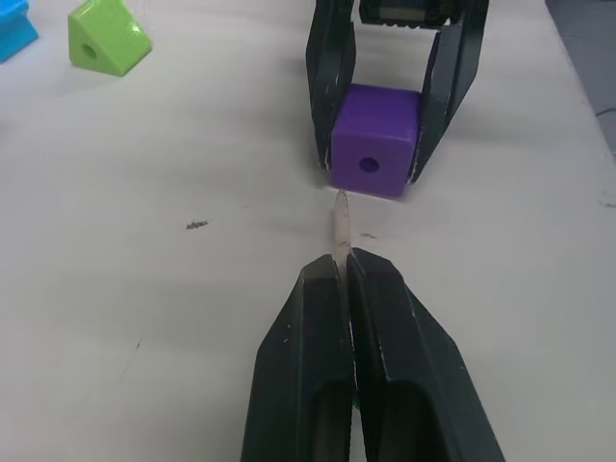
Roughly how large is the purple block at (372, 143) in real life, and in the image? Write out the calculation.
Physical size ≈ 3.8 cm
Edge pixels: (366, 191), (381, 87)
Size in the image = √((381 - 366)² + (191 - 87)²) = 105 px
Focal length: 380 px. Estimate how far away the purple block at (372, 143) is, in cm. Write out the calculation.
Distance from the camera = focal length · physical size / size in the image = 380 · 3.8 / 105 = 13.8 cm
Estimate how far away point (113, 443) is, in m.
0.099
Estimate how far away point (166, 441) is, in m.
0.099
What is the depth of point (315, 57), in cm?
13.6
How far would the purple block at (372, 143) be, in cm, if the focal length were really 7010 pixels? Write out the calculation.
Distance from the camera = focal length · physical size / size in the image = 7010 · 3.8 / 105 = 253.7 cm
